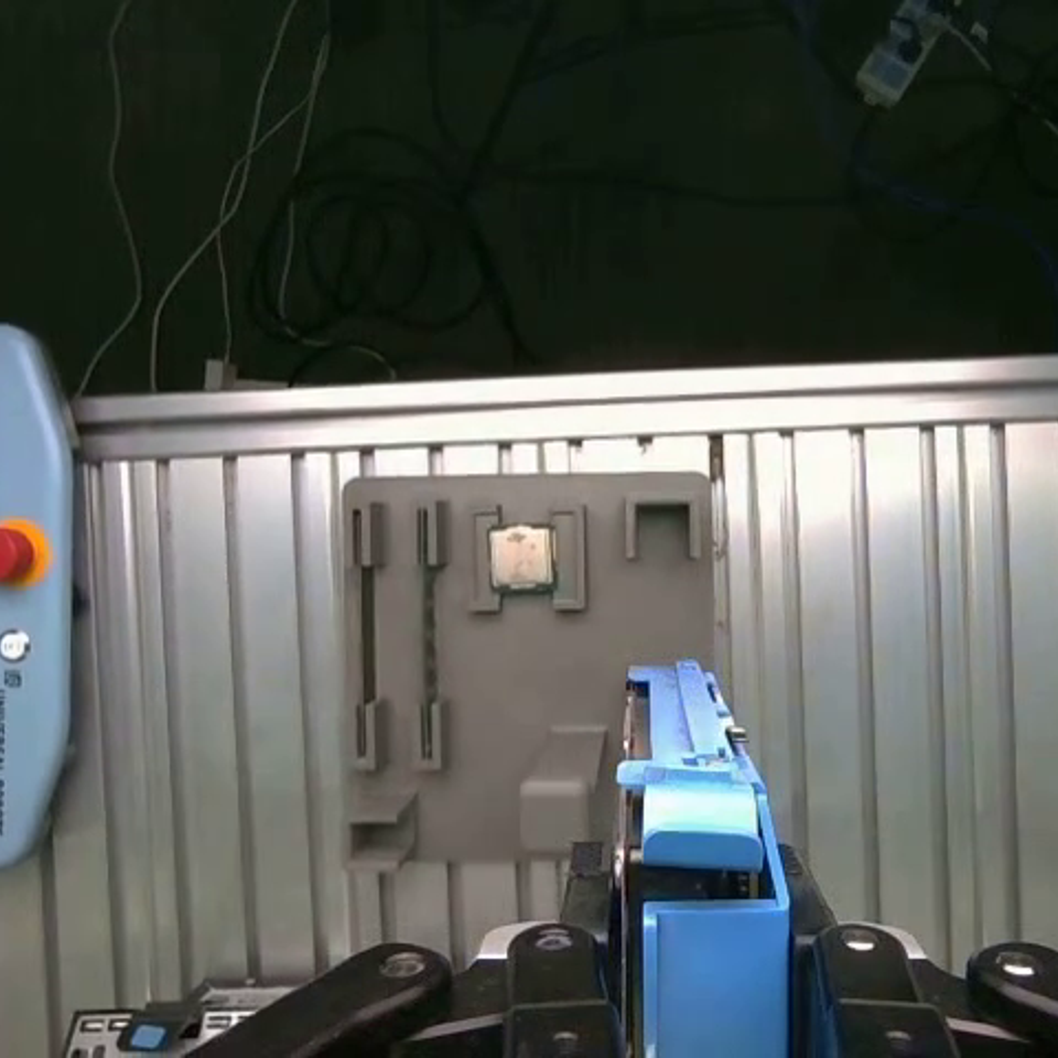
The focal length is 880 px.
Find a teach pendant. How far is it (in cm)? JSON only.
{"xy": [14, 728], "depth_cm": 46.4}
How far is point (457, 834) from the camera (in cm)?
48.8
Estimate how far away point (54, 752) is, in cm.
46.7
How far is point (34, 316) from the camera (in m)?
1.33
